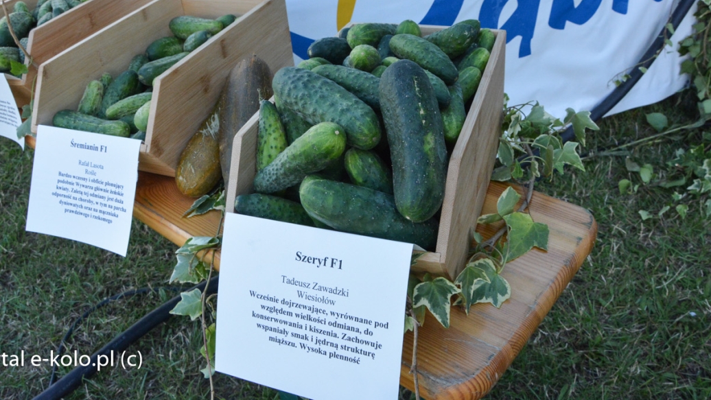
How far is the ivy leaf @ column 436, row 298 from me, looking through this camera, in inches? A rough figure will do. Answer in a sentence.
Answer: The z-distance from the camera to the ivy leaf @ column 436, row 298 is 24 in.
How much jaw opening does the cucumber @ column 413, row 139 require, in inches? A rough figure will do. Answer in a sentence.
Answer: The cucumber @ column 413, row 139 is approximately 2 in in width.
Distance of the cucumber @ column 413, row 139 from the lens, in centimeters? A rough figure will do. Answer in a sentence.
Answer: Measured from the camera, the cucumber @ column 413, row 139 is 64 cm away.
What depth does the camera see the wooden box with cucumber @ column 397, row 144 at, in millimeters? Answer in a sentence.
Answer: The wooden box with cucumber @ column 397, row 144 has a depth from the camera of 655 mm.
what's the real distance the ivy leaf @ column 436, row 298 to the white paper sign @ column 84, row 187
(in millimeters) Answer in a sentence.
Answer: Measured in 3D, the distance from the ivy leaf @ column 436, row 298 to the white paper sign @ column 84, row 187 is 480 mm.
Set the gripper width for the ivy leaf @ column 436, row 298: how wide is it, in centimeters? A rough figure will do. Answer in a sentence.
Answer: Edge to edge, the ivy leaf @ column 436, row 298 spans 5 cm.
